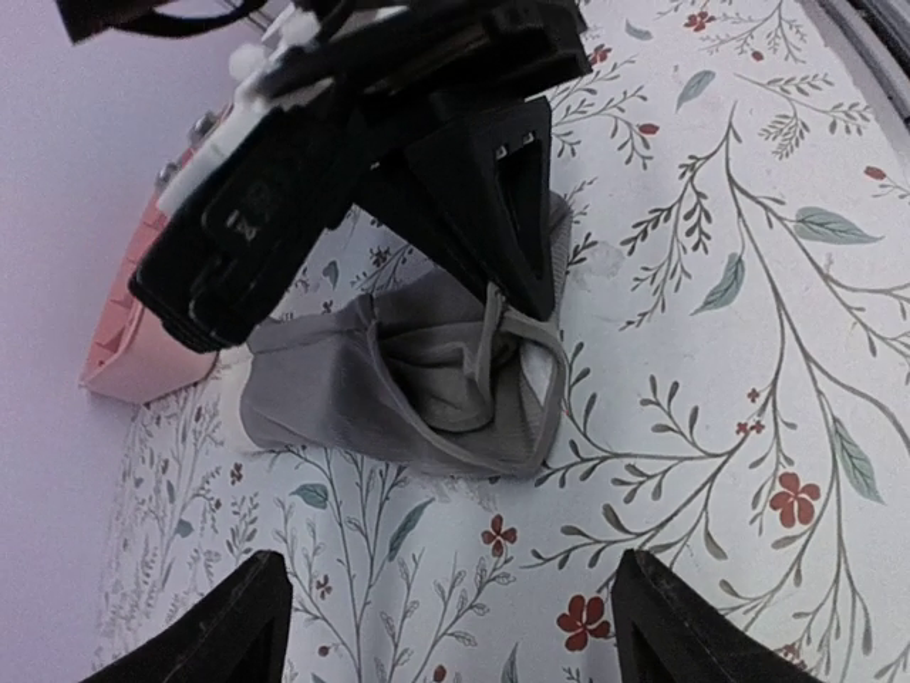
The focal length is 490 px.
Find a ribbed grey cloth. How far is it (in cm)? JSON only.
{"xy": [374, 373], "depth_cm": 20.5}
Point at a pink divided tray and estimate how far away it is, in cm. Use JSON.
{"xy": [134, 363], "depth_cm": 34.7}
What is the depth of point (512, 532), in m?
0.167
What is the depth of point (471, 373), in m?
0.185
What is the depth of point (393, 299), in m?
0.234
